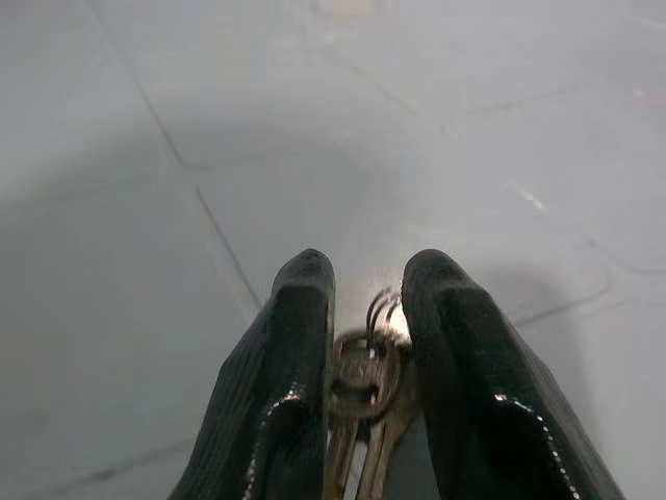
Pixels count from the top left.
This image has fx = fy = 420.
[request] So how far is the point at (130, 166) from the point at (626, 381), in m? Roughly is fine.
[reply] Looks like 0.17 meters.
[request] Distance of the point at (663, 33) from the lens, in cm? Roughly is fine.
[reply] I'd say 25 centimeters.
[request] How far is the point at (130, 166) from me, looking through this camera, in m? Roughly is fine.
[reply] The depth is 0.16 meters.
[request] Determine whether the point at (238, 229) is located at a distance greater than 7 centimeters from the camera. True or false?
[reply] true
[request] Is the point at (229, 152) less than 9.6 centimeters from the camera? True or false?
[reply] false
